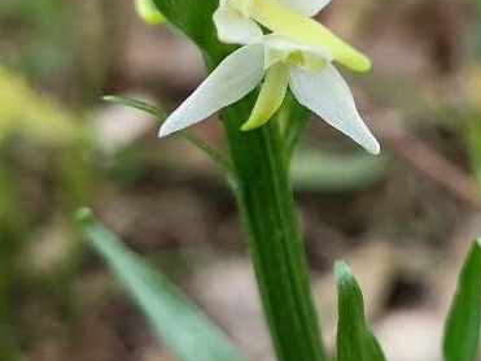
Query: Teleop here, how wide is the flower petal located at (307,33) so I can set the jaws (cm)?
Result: Approx. 0.2 cm.
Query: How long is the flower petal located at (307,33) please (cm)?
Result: Approx. 1.2 cm.
